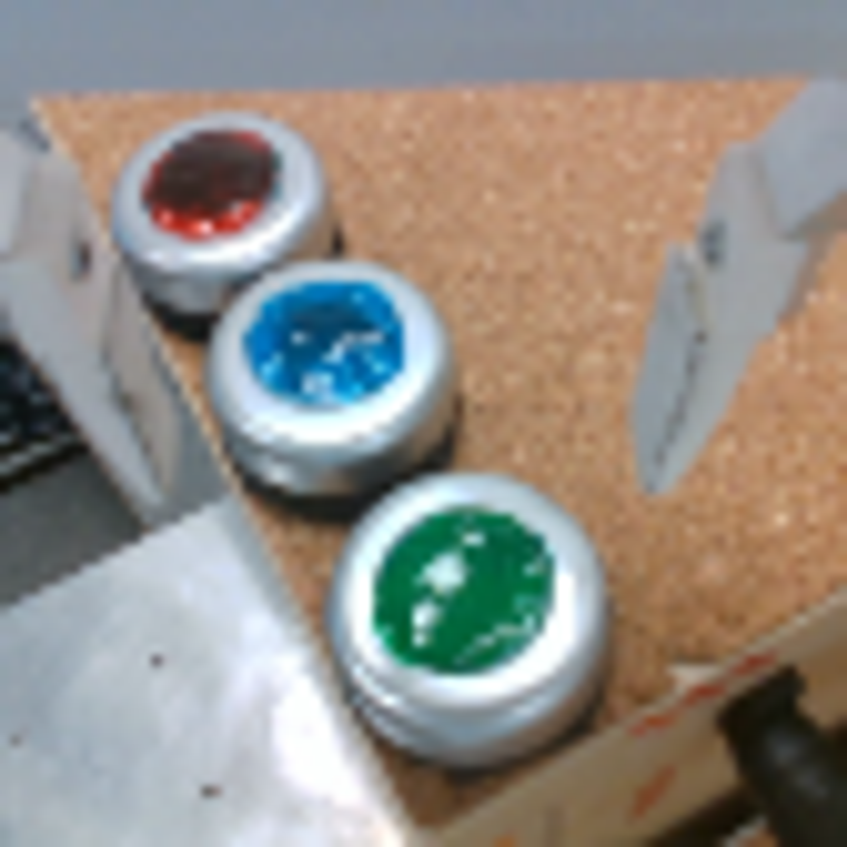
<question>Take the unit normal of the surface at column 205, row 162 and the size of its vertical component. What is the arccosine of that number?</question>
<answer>3°</answer>
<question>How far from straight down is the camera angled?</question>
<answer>33°</answer>
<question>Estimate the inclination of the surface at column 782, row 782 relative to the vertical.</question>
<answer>51°</answer>
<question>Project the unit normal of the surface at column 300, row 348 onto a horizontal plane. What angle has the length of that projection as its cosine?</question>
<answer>82°</answer>
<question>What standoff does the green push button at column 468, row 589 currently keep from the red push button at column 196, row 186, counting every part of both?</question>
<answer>11.0 centimeters</answer>
